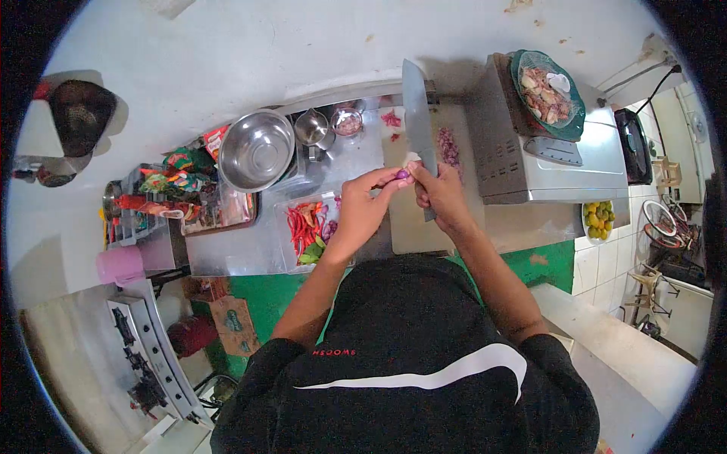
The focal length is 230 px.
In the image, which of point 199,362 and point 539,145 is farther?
point 199,362

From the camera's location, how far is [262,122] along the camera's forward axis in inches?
21.18

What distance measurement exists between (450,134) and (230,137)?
62.5 cm

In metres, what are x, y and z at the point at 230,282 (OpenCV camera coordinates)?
(-0.983, 0.375, 1.498)

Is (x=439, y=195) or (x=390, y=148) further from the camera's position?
(x=390, y=148)

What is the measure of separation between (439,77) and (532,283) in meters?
1.557

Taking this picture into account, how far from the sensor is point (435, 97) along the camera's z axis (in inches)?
22.54

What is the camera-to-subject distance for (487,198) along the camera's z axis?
574mm

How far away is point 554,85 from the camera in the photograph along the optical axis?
0.293m

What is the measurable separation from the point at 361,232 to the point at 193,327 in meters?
2.025

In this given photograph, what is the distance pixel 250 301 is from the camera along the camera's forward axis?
1.537 meters

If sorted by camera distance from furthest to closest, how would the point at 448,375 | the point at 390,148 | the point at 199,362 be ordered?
the point at 199,362 → the point at 390,148 → the point at 448,375

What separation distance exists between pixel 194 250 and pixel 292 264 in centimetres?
44.6

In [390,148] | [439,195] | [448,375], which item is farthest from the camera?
[390,148]

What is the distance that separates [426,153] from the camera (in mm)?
355

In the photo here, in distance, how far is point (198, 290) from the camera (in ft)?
4.744

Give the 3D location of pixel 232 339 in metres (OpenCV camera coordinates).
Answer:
(-1.109, 0.915, 1.590)

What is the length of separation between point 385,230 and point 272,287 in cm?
115.1

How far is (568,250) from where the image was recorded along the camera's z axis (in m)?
1.296

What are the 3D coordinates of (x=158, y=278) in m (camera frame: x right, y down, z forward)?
(-1.055, 0.241, 0.835)

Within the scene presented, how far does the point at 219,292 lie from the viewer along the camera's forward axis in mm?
1478

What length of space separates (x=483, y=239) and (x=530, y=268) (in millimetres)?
1427
